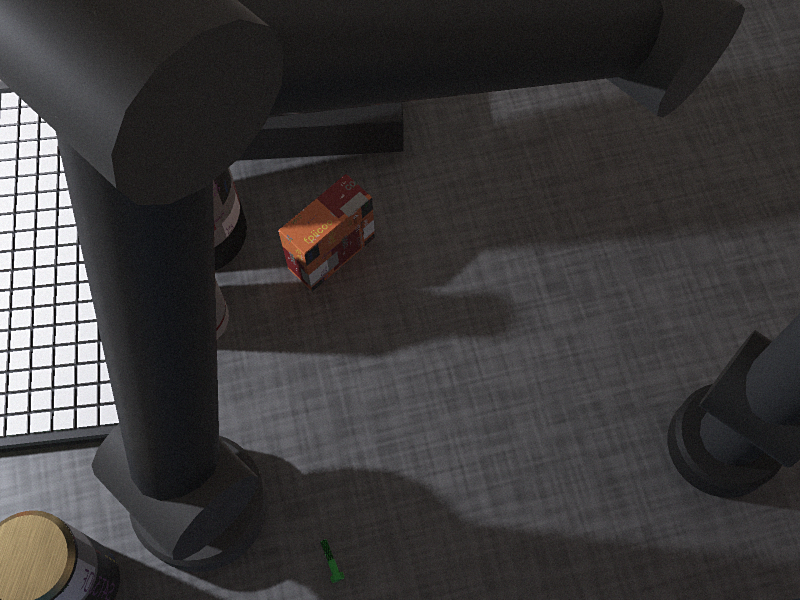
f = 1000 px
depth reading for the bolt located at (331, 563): 78 centimetres.
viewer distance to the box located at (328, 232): 82 centimetres.
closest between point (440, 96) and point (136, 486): Point (440, 96).
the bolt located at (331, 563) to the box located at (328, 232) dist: 26 centimetres.
